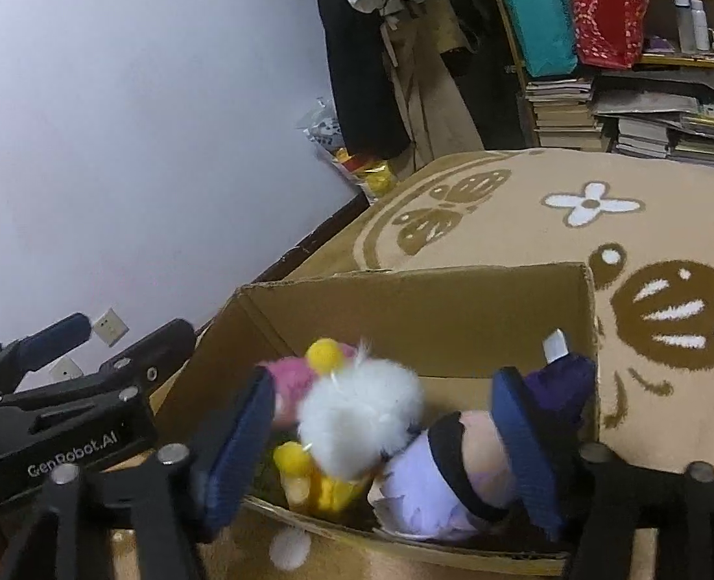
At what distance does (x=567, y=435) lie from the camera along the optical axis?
0.257 feet

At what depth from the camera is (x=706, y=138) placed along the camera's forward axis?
688mm

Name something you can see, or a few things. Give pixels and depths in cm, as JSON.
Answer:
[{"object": "white fluffy toy", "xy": [359, 417], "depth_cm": 16.2}, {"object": "box", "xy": [417, 313], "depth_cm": 24.9}, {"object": "purple doll", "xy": [450, 475], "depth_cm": 13.7}]

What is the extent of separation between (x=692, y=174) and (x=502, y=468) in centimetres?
44.6

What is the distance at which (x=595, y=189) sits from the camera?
1.276 feet

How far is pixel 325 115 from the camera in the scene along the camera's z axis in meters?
1.161

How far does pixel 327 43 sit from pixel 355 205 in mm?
600

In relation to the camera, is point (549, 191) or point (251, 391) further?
point (549, 191)

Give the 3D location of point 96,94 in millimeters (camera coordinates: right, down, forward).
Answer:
(-711, -506, 811)

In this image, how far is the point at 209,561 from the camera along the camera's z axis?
9.60 inches

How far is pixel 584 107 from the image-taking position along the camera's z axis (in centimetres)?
86.5

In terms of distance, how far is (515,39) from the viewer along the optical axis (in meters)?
0.856

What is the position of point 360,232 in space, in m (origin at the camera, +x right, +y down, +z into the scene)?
(0.004, -0.078, 0.544)

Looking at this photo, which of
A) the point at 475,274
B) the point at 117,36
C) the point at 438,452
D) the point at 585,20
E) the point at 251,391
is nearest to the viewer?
the point at 251,391

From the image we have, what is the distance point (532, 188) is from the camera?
44.0 cm

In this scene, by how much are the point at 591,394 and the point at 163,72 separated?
3.905 feet

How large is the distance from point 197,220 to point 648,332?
1134 mm

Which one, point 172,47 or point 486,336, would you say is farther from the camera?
point 172,47
